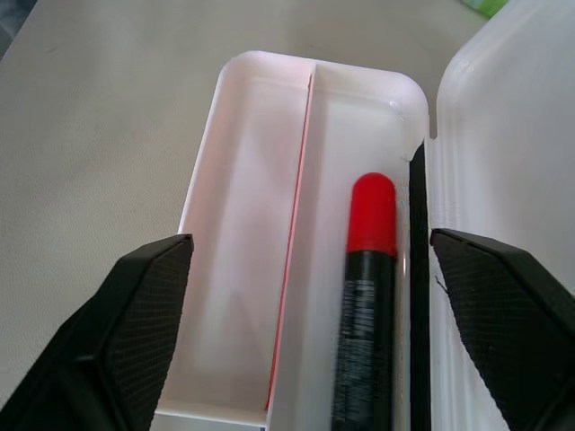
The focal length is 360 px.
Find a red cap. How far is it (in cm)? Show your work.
Position in the image: (372, 217)
Opposite edges: (350, 211), (396, 216)
Size in pixels = √((396 - 350)² + (216 - 211)²) = 46 px
Physical size ≈ 1.7 cm
Distance from the camera = focal length · physical size / size in pixels = 360 · 1.7 / 46 = 13.3 cm
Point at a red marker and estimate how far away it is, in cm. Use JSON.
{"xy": [364, 377], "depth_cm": 10.9}
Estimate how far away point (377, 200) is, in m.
0.13
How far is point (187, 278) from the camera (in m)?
0.10
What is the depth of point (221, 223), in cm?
13.9
